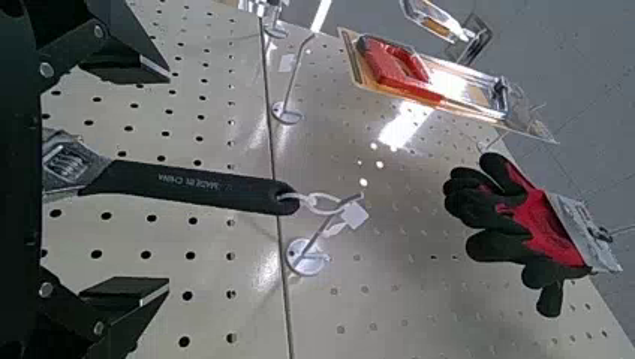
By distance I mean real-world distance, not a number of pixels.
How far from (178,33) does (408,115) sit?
1.049ft

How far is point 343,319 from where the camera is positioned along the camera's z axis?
0.25 metres

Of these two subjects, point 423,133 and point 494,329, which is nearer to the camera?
point 494,329

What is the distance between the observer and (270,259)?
255 mm

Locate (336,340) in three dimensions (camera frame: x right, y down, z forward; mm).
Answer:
(13, 117, 237)

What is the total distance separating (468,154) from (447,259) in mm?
207

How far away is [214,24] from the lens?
0.42m

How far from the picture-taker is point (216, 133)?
1.020ft

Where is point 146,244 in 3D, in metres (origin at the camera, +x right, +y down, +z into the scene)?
(-0.121, 0.044, 0.225)

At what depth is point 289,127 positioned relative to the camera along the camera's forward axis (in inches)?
14.06

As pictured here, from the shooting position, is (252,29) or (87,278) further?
(252,29)

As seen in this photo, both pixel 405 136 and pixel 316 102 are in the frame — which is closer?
pixel 316 102

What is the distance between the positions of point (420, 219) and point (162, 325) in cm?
26.0

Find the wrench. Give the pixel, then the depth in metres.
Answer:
(187, 184), 0.161 metres

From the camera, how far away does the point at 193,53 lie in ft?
1.22

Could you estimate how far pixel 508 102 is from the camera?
0.40 metres

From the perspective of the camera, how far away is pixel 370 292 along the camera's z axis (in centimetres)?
27.2
